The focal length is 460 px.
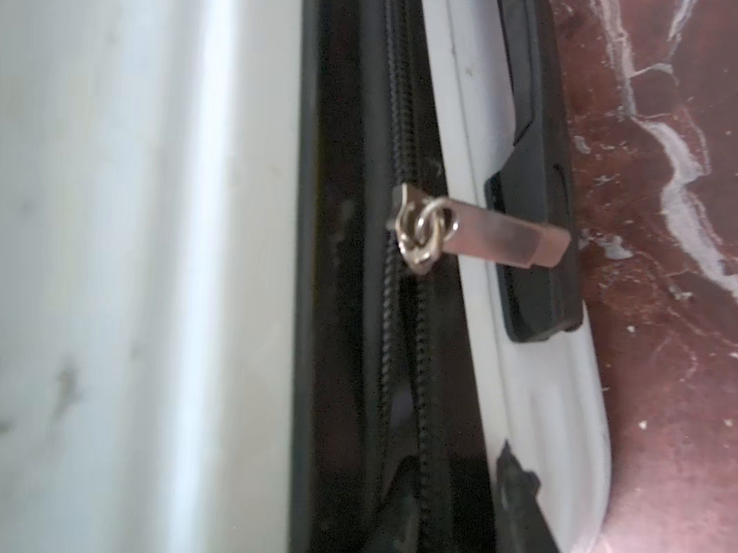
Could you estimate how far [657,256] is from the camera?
16.7 cm

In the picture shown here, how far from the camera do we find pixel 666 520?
0.16m

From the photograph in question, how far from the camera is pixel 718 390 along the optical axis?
0.496 feet

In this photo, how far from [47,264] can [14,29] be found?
0.02 metres

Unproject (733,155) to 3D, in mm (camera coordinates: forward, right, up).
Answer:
(149, 136, 41)

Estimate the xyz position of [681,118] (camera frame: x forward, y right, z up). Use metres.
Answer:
(0.162, 0.125, 0.059)

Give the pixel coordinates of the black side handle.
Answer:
[519,25]

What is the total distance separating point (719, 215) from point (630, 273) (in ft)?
0.13

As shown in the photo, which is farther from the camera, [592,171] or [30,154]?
[592,171]

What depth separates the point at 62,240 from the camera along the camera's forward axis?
54mm

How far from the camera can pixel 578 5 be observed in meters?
0.20

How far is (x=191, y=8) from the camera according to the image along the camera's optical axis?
62 millimetres

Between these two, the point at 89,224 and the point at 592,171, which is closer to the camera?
the point at 89,224

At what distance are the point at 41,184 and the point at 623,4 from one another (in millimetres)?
220

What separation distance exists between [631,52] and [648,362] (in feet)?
0.40

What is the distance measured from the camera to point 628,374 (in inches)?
6.83

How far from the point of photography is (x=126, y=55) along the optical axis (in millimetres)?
59
